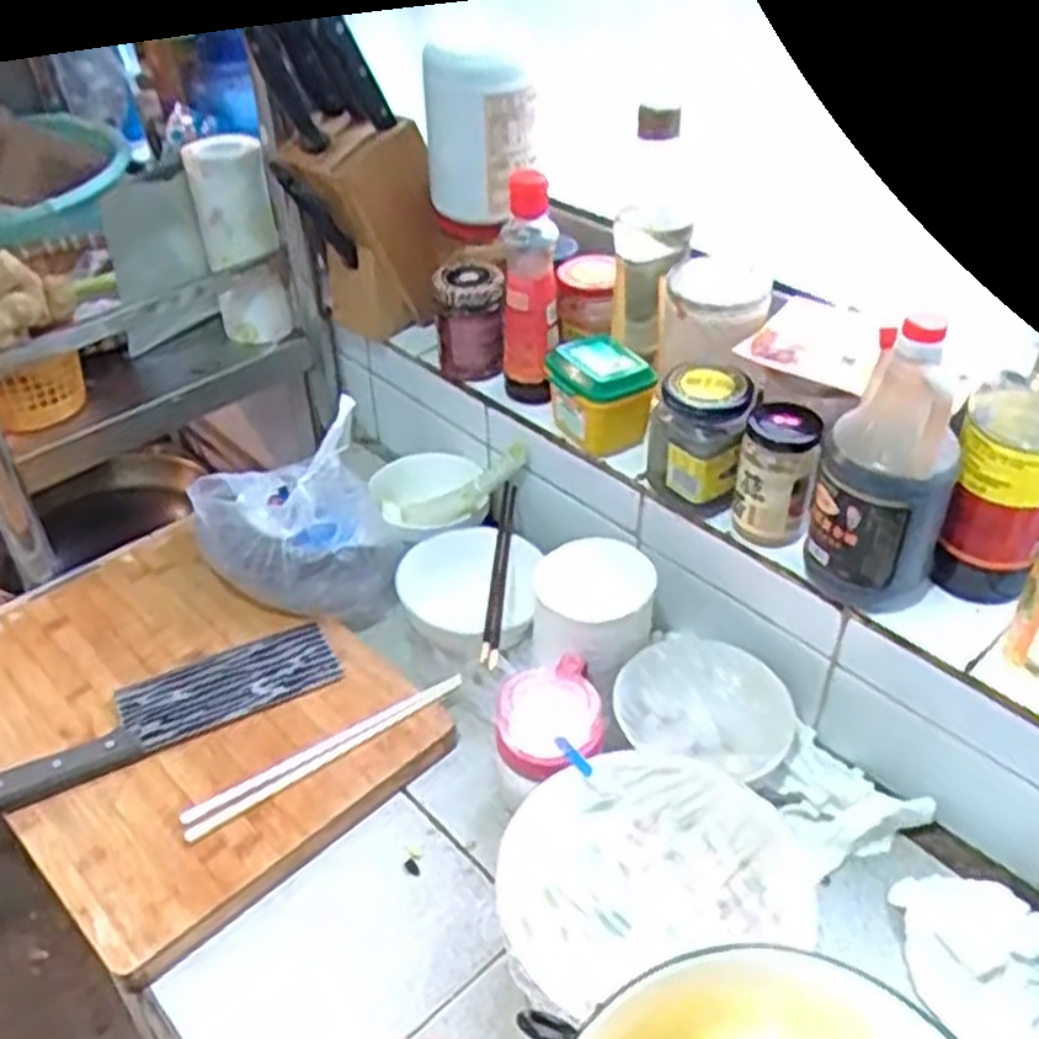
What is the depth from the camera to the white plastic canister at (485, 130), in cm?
86.0
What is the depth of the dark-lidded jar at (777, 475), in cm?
74.1
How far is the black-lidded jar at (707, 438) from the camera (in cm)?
77.2
